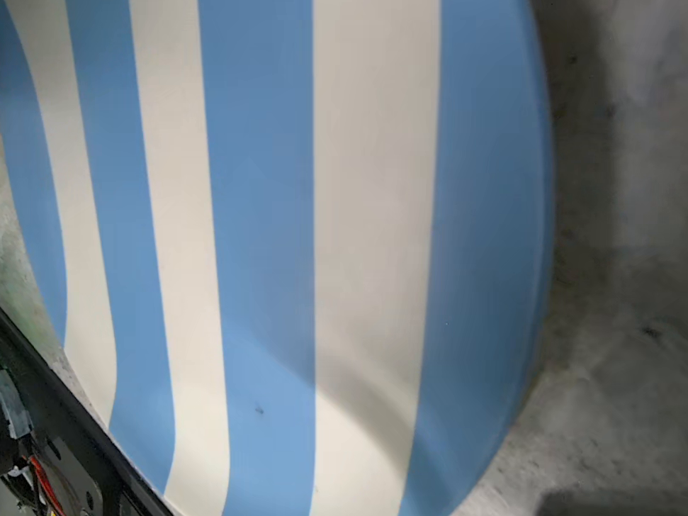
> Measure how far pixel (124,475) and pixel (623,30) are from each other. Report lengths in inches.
In the real scene, pixel (124,475) and pixel (623,30) are separated by 9 inches, point to point.
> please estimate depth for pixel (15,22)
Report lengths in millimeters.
From the lens, pixel (15,22) is about 159 millimeters away.
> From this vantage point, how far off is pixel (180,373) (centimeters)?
Pixel (180,373) appears at a camera distance of 15 centimeters.
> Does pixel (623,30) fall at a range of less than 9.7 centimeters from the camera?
yes
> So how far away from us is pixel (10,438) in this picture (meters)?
The depth of pixel (10,438) is 0.24 meters.
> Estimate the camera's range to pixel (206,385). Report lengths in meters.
The depth of pixel (206,385) is 0.15 meters.
